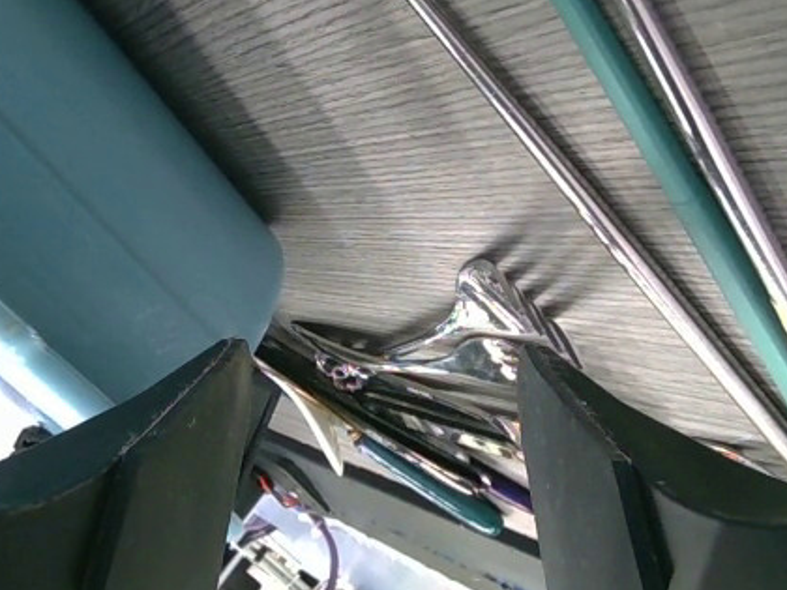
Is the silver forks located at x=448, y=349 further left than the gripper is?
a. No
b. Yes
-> a
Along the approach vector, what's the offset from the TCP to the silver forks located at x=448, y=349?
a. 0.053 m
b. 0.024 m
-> a
